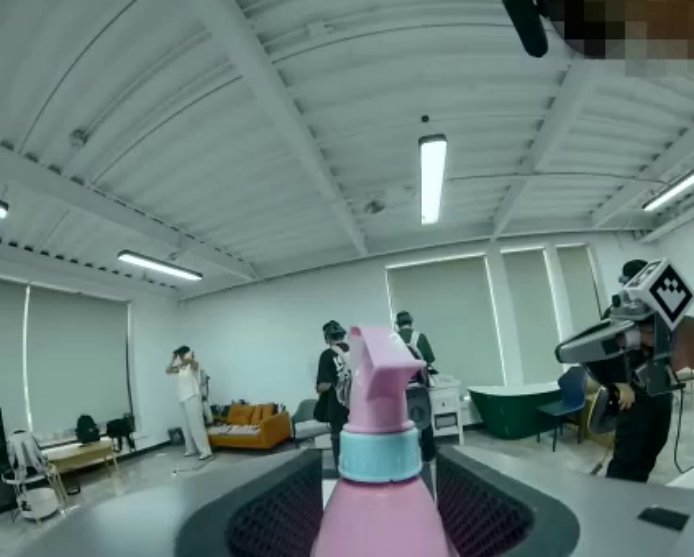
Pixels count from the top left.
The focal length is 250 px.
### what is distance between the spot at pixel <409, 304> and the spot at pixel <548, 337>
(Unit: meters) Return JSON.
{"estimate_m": 2.37}

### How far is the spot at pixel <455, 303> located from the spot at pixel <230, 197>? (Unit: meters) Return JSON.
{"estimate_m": 3.34}

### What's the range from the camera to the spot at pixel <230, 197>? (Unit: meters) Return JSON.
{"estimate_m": 2.55}

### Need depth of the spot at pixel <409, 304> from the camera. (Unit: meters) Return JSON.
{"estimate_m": 3.82}

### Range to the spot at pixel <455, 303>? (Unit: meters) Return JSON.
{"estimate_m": 3.64}

